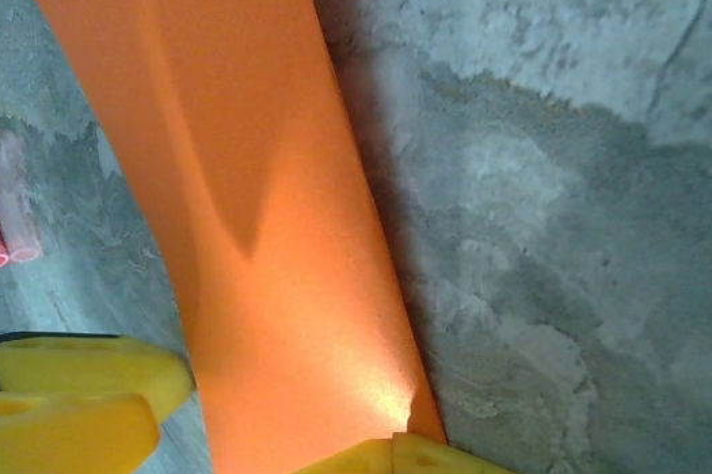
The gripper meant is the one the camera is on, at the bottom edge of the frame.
tip-to-paper located at [252, 207] offset ... 2.8 cm left, 3.6 cm up, 3.2 cm forward
